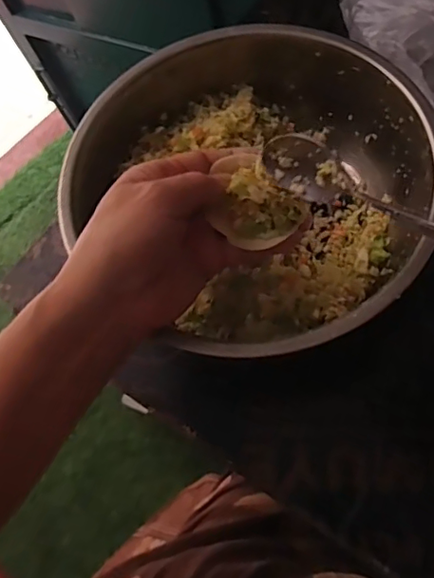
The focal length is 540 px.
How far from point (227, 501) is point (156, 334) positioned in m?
0.334

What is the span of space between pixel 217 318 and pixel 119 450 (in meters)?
0.863

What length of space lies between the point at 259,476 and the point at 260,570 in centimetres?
7.0

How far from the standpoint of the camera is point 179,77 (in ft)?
1.397

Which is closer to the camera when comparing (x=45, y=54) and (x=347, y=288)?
(x=347, y=288)

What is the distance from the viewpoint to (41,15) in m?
1.078

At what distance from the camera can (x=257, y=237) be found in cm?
32.3

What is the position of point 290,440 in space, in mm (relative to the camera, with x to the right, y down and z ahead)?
(49, 97, 361)

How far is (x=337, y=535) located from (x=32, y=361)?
20.3 cm

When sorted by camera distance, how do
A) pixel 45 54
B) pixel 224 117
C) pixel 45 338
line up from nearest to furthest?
pixel 45 338 < pixel 224 117 < pixel 45 54

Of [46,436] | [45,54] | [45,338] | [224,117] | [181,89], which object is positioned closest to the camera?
[45,338]

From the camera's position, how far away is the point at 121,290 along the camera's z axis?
27.8cm

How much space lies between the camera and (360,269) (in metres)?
0.368

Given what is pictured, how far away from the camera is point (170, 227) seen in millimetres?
287

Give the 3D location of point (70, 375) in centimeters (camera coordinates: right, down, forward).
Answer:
(-7.3, 4.2, 29.4)

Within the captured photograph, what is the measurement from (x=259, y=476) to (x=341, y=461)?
5.3 cm

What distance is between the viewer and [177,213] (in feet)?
0.947

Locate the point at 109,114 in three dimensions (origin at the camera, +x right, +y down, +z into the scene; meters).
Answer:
(-0.078, -0.129, 0.393)

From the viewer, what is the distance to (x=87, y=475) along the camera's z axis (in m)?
1.168

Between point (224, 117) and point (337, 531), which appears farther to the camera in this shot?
point (224, 117)

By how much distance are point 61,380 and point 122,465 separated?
90.6cm

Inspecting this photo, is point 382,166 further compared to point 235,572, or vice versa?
point 382,166

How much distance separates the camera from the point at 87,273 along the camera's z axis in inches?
10.77
